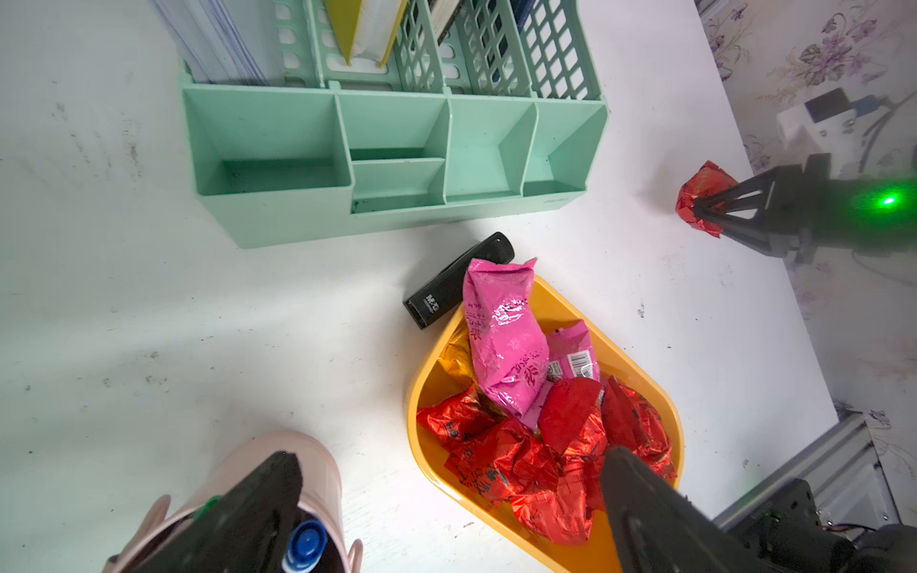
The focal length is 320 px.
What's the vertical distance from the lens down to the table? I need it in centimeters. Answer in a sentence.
The camera is at 28.6 centimeters.
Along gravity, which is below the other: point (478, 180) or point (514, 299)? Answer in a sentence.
Point (478, 180) is lower.
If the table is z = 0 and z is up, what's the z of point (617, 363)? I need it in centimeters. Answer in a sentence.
Its height is 6.4 centimeters.
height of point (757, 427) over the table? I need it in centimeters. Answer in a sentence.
Its height is 0.0 centimeters.
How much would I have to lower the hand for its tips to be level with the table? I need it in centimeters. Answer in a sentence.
I'd estimate 18.9 centimeters.
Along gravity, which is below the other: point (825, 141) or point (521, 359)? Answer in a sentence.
Point (521, 359) is lower.
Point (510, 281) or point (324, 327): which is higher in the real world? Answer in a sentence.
Point (510, 281) is higher.
